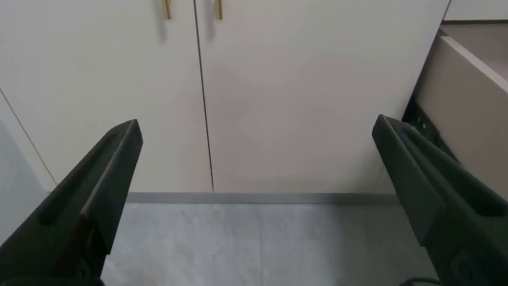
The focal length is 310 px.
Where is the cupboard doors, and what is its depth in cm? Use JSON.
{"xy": [218, 71], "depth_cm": 57.9}
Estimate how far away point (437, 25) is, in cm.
51.7
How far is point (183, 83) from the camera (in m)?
0.596
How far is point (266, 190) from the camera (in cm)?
81.2
